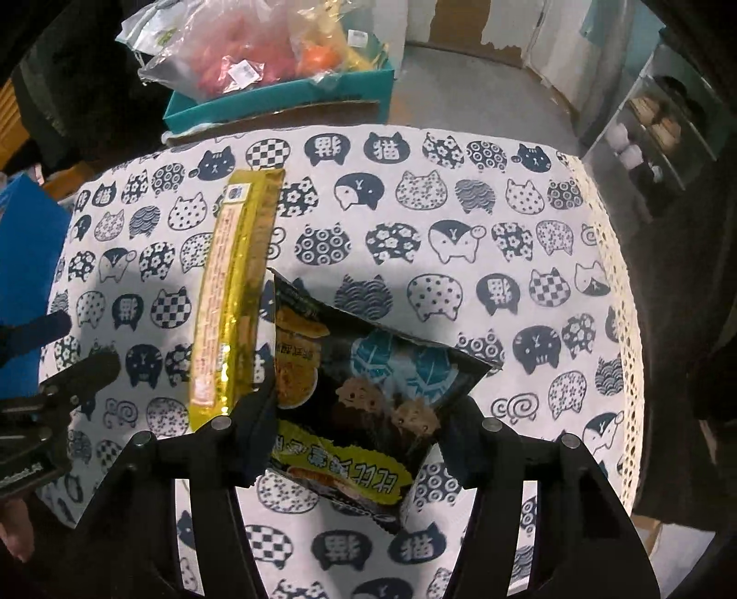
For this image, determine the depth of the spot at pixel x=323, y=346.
97 millimetres
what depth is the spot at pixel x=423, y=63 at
936 millimetres
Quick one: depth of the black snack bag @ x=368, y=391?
91 millimetres
